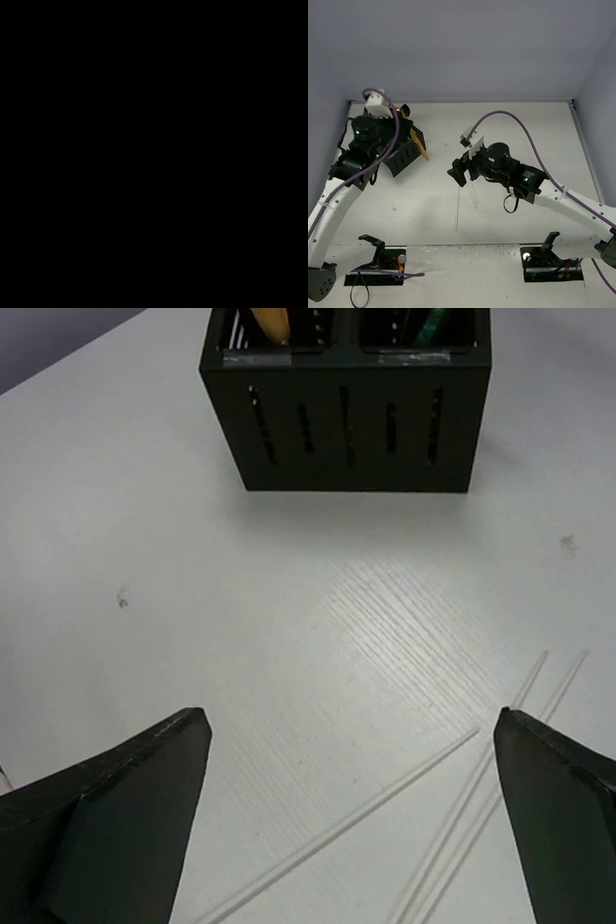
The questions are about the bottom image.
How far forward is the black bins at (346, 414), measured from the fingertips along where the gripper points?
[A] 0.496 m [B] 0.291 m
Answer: B
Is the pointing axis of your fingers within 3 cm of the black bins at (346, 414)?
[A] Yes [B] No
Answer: B
